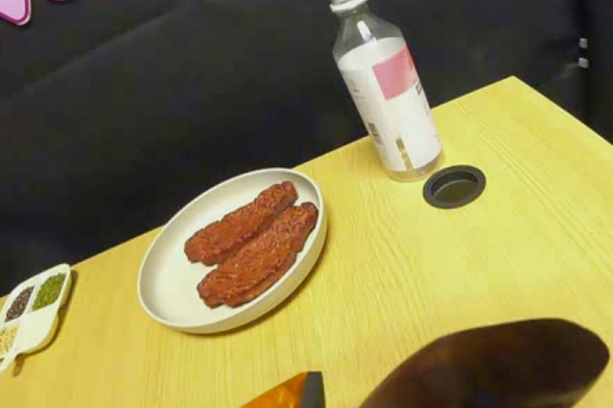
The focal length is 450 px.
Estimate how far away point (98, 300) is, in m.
0.44
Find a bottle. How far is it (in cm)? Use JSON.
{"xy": [371, 51], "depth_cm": 35.4}
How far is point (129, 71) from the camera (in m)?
0.53
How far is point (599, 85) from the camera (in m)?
0.78
